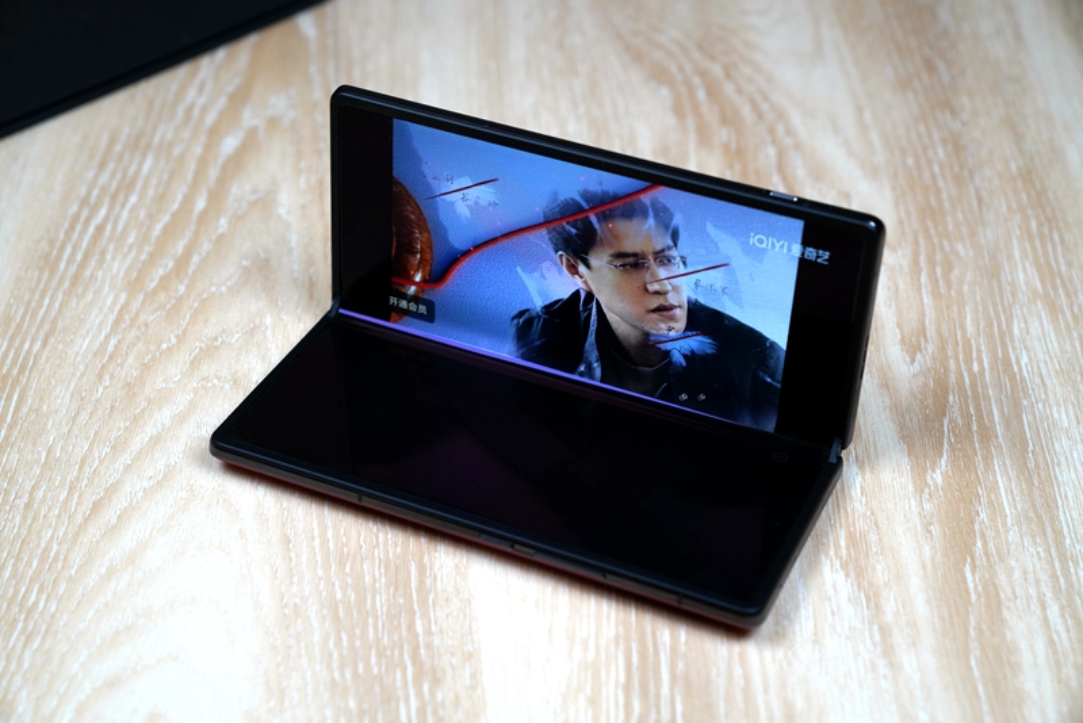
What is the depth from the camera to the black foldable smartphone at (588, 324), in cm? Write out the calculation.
Edge pixels: (333, 271), (852, 438)
Real size across the view: about 14.7 cm
Size in the image = sqrt((852 - 333)^2 + (438 - 271)^2) = 545 px
Focal length: about 2110 px
Depth = focal length * real size / size in the image = 2110 * 14.7 / 545 = 56.9 cm
